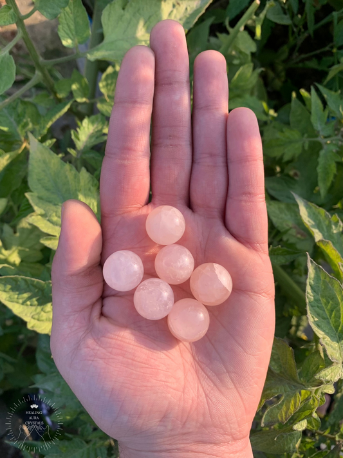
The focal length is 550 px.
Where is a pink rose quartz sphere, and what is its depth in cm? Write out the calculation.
Location: (123, 270)
Edges: (108, 285), (138, 256)
Apparent size = √((138 - 108)² + (285 - 256)²) = 42 px
Actual size ≈ 1.8 cm
Distance from the camera = focal length × actual size / apparent size = 550 × 1.8 / 42 = 23.6 cm
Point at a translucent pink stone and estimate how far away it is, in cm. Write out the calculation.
Location: (211, 284)
Edges: (198, 267), (223, 301)
Apparent size = √((223 - 198)² + (301 - 267)²) = 42 px
Actual size ≈ 1.9 cm
Distance from the camera = focal length × actual size / apparent size = 550 × 1.9 / 42 = 24.9 cm
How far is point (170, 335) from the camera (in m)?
0.238
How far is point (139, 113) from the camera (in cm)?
24.1
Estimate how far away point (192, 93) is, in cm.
25.8
